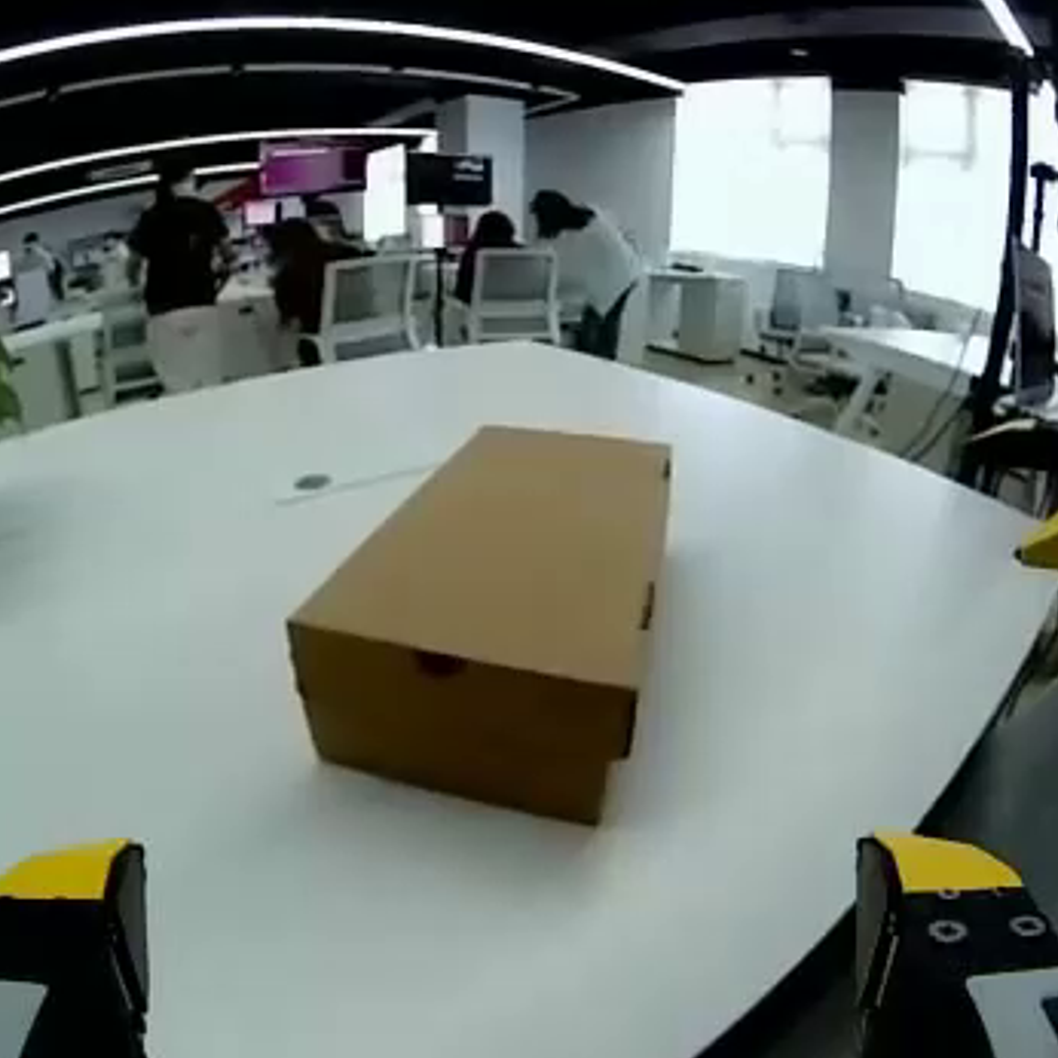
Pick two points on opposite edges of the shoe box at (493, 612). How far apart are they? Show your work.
True span ≈ 15.6 cm
Opposite edges: (319, 584), (648, 638)
Apparent span = sqrt((648 - 319)^2 + (638 - 584)^2) = 333 px
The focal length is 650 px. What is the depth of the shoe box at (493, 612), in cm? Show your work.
Depth = focal length * true span / apparent span = 650 * 15.6 / 333 = 30.5 cm
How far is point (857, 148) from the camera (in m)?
3.77
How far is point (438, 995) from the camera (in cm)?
21.1
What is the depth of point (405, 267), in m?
2.75
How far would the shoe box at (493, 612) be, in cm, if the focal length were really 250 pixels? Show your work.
Depth = focal length * true span / apparent span = 250 * 15.6 / 333 = 11.7 cm
